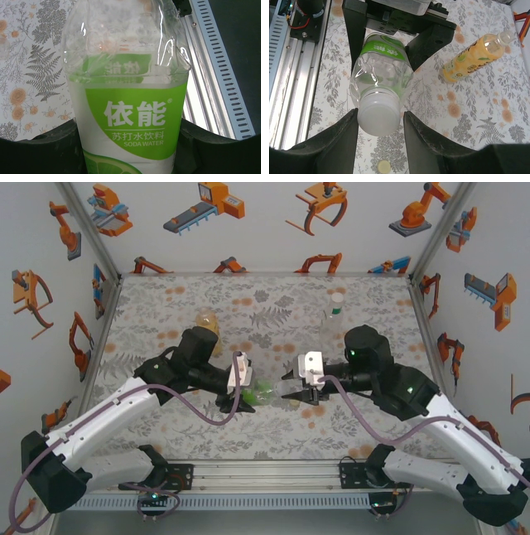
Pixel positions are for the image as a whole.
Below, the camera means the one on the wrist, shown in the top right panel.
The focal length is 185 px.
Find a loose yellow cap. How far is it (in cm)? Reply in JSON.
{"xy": [383, 167], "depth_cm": 42.5}
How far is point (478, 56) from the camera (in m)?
0.417
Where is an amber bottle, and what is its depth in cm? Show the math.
Pixel: (476, 56)
Opposite edges: (471, 44), (483, 66)
Span in pixels = √((483 − 471)² + (66 − 44)²) = 25 px
Real span ≈ 5.8 cm
Distance from the camera = focal length × real span ÷ span in pixels = 185 × 5.8 ÷ 25 = 42.9 cm
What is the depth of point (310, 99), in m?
0.429
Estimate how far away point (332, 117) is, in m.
0.429
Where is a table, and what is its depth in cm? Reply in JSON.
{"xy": [494, 134], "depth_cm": 54.2}
